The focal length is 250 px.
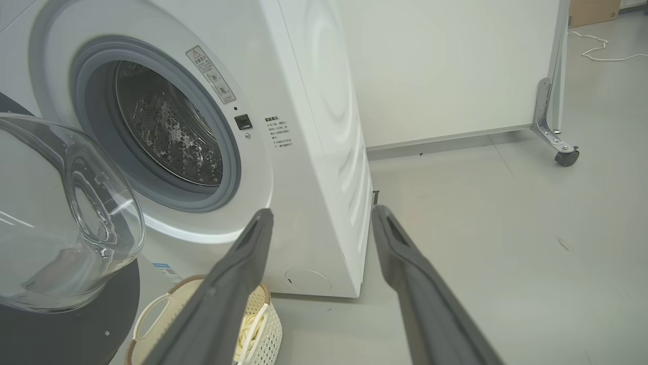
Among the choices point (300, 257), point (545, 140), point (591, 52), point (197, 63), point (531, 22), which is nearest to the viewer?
point (197, 63)

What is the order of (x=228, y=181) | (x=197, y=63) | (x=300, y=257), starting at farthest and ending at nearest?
(x=300, y=257) > (x=228, y=181) > (x=197, y=63)

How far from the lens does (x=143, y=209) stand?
573 millimetres

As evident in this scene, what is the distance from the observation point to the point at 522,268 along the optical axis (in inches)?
21.39

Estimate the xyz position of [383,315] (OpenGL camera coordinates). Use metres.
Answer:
(0.133, -0.294, -0.545)

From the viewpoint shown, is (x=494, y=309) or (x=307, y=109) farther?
(x=494, y=309)

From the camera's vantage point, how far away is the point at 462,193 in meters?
0.782

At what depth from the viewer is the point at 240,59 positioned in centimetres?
30.7

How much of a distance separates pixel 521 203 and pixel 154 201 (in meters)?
0.936

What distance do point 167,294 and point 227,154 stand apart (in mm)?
400

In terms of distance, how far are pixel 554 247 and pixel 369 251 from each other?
16.84 inches

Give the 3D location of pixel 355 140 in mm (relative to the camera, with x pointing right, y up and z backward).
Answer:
(86, 105, -662)

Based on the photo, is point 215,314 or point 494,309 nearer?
point 215,314

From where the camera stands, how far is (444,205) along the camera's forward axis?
76.4 cm

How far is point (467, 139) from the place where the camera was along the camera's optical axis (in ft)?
3.367

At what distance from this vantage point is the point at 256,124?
37.3 centimetres

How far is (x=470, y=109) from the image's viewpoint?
0.874 meters

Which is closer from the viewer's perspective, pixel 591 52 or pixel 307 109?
pixel 307 109

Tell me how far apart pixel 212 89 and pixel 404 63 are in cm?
68.5

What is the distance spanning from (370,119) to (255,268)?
3.042 feet

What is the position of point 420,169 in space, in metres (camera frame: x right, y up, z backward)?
(0.367, 0.044, -0.945)

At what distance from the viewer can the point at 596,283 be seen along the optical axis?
0.472 meters

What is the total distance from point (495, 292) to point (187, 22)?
0.712 metres
